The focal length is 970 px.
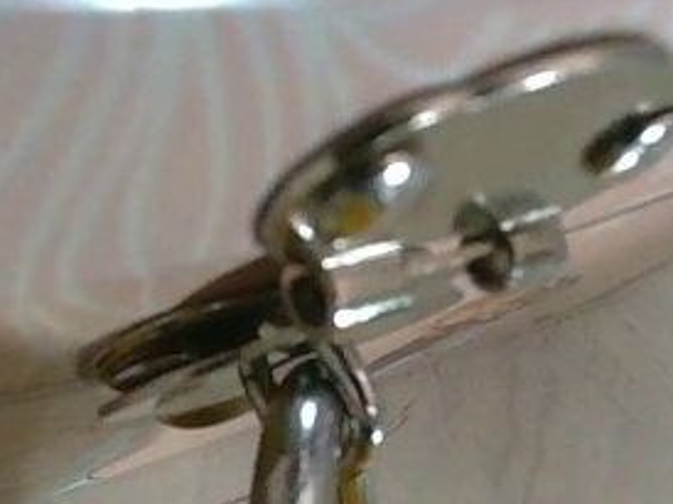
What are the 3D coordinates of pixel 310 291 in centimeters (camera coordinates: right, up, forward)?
(-0.1, -0.2, 5.3)

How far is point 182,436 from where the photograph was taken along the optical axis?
10.2cm

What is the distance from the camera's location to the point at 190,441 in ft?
0.35

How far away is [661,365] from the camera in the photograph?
161 mm

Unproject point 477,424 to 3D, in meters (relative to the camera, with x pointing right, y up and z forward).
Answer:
(0.020, -0.024, 0.134)

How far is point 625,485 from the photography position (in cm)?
14.4

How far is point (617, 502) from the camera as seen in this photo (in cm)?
14.1

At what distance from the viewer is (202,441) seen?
0.11m

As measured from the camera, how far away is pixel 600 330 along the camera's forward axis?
0.515ft

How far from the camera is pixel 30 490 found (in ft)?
0.30

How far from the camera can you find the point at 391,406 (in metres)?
0.13

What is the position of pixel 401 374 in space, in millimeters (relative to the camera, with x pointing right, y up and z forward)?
(9, -17, 131)
